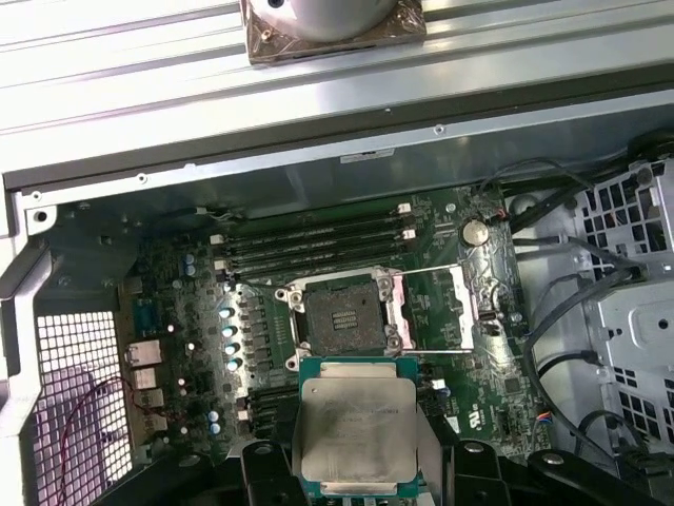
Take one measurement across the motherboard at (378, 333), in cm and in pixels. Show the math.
Actual span: about 30.5 cm
Endpoints: (126, 358), (525, 319)
Apparent span = sqrt((525 - 126)^2 + (358 - 319)^2) = 401 px
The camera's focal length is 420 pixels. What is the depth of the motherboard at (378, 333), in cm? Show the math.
Depth = focal length * actual span / apparent span = 420 * 30.5 / 401 = 31.9 cm
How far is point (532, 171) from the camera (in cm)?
33.1
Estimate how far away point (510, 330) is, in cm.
32.9
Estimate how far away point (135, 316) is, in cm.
32.3
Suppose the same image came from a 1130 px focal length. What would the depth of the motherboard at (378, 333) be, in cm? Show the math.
Depth = focal length * actual span / apparent span = 1130 * 30.5 / 401 = 85.9 cm
